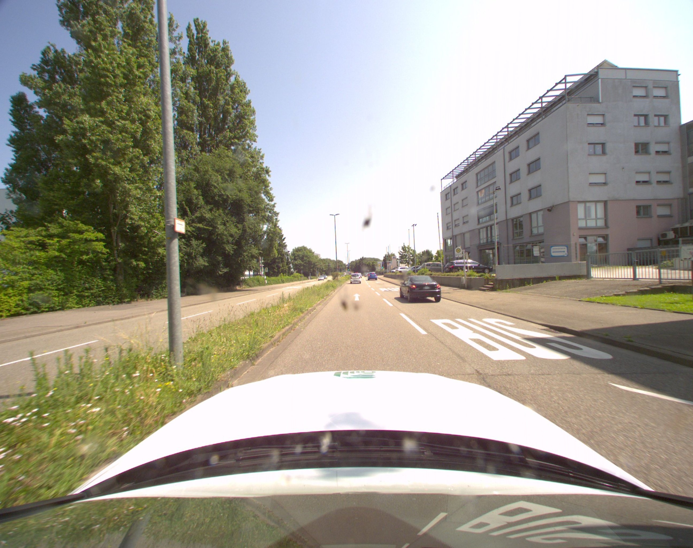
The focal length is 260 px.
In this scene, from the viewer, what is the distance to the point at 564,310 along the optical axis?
853 centimetres

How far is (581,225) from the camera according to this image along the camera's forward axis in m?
26.0

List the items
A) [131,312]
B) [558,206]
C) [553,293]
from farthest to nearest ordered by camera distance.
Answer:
[558,206], [131,312], [553,293]

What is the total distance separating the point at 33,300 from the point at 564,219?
40179 millimetres

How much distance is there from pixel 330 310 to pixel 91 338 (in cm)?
750

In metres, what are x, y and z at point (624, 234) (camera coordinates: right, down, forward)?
(27.21, -3.76, 25.84)

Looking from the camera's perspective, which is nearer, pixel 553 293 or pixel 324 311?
pixel 324 311

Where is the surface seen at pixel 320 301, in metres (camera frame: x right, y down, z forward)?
(-1.62, 1.50, 13.53)

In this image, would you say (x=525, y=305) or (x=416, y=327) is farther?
(x=525, y=305)

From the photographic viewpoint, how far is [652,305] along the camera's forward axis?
8.10 m

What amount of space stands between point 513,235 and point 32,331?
4080 cm

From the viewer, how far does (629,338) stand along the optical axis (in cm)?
512

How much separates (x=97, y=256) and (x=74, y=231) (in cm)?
259

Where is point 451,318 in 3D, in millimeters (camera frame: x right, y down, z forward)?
(3237, 1484, 8412)

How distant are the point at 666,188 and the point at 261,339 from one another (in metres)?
40.8

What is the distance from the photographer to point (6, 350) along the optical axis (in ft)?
21.8

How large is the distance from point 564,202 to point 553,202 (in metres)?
1.31

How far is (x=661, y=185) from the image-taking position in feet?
85.9

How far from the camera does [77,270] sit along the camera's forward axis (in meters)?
15.0

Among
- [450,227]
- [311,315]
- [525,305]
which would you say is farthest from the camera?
[450,227]

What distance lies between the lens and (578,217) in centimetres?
2541

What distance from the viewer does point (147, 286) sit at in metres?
20.1

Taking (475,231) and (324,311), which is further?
(475,231)
